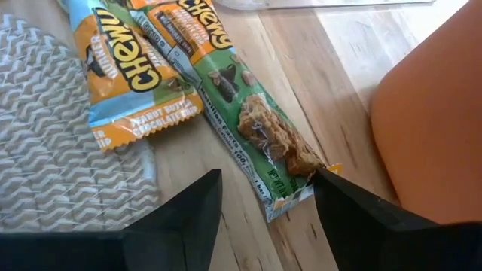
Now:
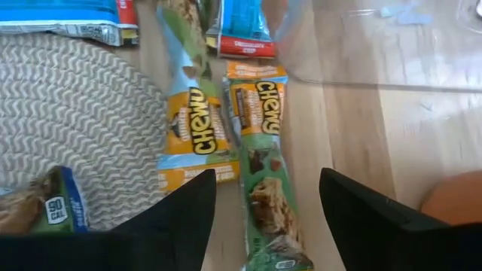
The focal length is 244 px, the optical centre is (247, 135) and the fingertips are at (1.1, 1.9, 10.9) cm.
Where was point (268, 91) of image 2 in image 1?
[196, 6]
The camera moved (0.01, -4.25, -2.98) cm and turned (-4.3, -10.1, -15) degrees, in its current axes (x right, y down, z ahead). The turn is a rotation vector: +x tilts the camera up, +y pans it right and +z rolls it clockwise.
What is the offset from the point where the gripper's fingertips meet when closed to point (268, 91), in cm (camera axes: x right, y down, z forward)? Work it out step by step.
In image 1: (196, 6)
Lens distortion: small
Corrected for the turn = (196, 6) rotated by (4.3, 10.1, 15) degrees = (277, -21)
Disparity in y = -21 - 91 = -112 px
Pixels from centre = -21 - 135 = -156 px
Depth = (focal length * move down - pixels from centre * move ahead) / disparity = (244 * (-4.25) - (-156) * (-2.98)) / (-112) = (-1037 - 464.88) / (-112) = -1501.88 / (-112) = 13.4 cm
Right of the camera = (x - centre x) * depth / focal length = (268 - 247) * 13.4 / 244 = 1.2 cm
Down from the camera = (y - centre y) * depth / focal length = (91 - 135) * 13.4 / 244 = -2.4 cm
From the fingertips = (right, down, depth) - fingertips = (1.2, -2.4, 13.4) - (1.1, 1.9, 10.9) = (0.1, -4.3, 2.5) cm
If I closed now, would that point be between the fingertips? no
